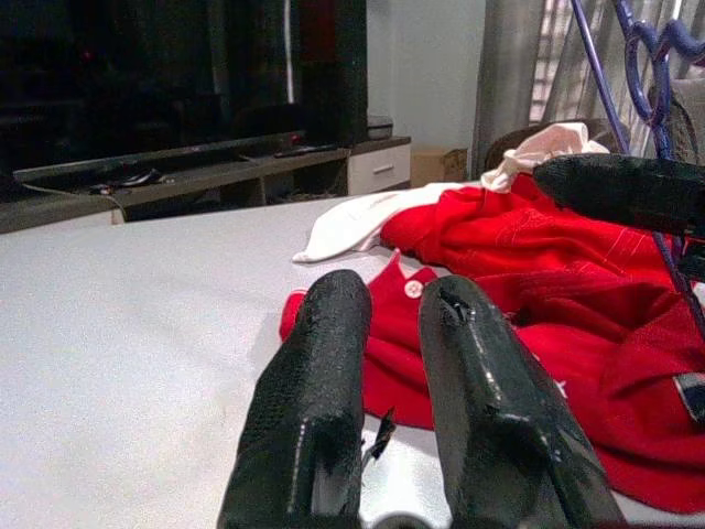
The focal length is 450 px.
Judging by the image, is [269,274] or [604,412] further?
[269,274]

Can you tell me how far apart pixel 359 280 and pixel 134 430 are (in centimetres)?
22.7

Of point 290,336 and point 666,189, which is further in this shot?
point 666,189

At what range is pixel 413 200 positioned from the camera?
54.5 cm

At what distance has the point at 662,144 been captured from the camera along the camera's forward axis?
207 mm

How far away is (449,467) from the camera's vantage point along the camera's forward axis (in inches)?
2.91

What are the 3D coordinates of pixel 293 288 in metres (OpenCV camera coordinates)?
(-0.058, 0.023, 0.439)

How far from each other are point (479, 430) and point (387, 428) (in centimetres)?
18.9

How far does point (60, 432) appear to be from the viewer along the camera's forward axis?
26.2cm

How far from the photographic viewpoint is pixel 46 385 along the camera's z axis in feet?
1.007

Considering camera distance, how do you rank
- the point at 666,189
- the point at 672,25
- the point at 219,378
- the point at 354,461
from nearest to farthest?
the point at 354,461
the point at 672,25
the point at 666,189
the point at 219,378

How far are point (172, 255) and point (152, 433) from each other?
0.319 meters

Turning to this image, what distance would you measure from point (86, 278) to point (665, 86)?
0.523 meters

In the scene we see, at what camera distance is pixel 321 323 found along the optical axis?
79 mm

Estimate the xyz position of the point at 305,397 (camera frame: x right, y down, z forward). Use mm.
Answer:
(-7, 18, 62)

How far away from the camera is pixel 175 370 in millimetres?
317

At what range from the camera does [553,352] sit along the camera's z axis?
0.843ft

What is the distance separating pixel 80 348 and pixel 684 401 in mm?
391

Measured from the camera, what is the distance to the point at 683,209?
19.9 cm

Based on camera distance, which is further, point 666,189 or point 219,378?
point 219,378

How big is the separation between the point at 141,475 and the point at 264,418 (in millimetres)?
211

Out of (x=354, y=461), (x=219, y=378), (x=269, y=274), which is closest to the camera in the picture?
(x=354, y=461)

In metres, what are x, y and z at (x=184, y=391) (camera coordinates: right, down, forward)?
(-0.111, 0.084, 0.295)
